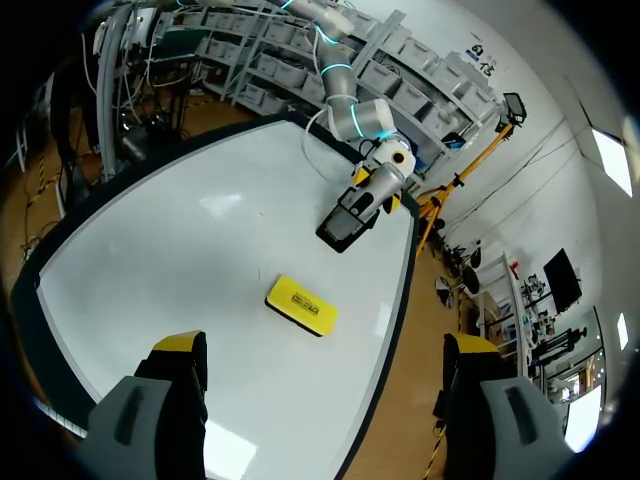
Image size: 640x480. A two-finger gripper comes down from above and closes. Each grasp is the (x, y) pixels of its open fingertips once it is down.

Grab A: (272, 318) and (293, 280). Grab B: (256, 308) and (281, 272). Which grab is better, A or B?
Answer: A

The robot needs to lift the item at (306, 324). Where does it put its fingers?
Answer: [[291, 335], [311, 289]]

